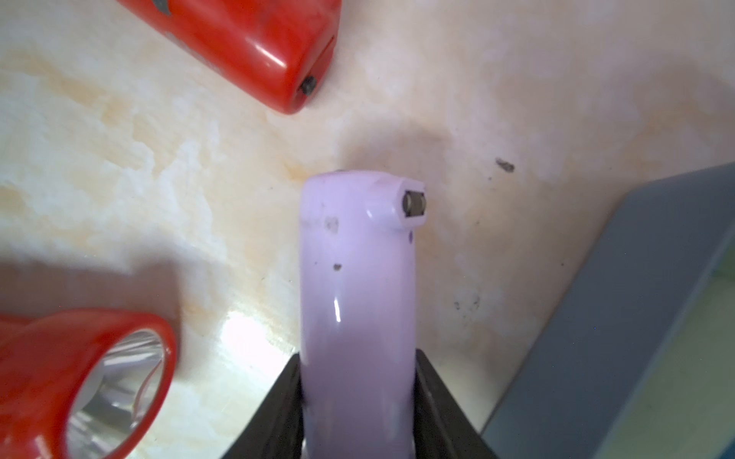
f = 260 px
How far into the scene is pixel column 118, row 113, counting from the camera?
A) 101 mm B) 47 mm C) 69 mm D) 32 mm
A

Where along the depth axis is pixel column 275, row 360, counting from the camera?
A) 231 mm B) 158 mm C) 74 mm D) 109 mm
D

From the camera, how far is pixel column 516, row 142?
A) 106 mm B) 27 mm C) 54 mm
A

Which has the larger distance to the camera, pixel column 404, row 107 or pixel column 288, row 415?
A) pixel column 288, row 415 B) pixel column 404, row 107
B

